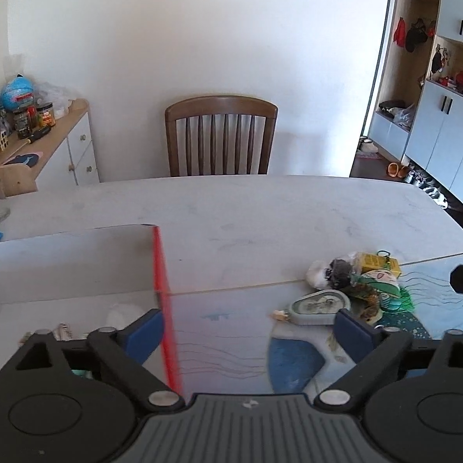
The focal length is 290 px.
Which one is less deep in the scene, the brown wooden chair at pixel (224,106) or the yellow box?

yellow box

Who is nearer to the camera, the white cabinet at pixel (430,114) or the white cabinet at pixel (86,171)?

white cabinet at pixel (86,171)

